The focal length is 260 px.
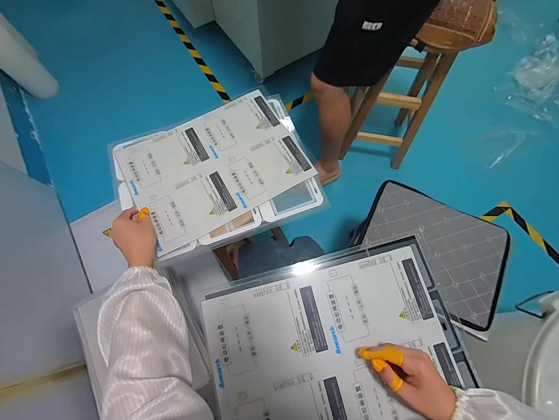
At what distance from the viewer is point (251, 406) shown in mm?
383

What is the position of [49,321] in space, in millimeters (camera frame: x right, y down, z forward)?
(-806, 389, 900)

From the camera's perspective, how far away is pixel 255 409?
0.38m

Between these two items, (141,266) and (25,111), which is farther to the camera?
(25,111)

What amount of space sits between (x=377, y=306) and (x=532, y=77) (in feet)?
5.89

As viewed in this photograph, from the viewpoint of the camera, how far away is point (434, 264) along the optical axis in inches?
24.71

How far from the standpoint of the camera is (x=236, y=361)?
1.306ft

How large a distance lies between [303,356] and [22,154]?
5.394 feet

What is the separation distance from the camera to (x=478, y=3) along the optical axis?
714 millimetres

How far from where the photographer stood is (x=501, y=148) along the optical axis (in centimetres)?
138.0

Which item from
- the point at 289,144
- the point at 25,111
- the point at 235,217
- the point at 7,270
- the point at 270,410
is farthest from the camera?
the point at 25,111

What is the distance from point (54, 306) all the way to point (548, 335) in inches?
57.02

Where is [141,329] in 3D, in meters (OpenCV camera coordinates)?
(-0.196, 0.169, 0.364)

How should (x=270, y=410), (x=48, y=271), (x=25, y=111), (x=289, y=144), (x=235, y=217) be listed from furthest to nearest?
(x=25, y=111), (x=48, y=271), (x=289, y=144), (x=235, y=217), (x=270, y=410)

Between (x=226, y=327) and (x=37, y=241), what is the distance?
110.8 cm

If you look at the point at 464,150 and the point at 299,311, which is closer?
the point at 299,311

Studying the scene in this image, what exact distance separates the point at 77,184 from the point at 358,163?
156.1 cm

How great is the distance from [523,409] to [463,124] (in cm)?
154.8

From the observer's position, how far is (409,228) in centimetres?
66.6

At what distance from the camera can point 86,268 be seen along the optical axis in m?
1.20

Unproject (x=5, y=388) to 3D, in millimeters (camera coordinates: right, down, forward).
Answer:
(-717, 467, 672)

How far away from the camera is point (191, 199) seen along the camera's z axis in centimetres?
55.1

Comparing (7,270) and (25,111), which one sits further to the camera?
(25,111)
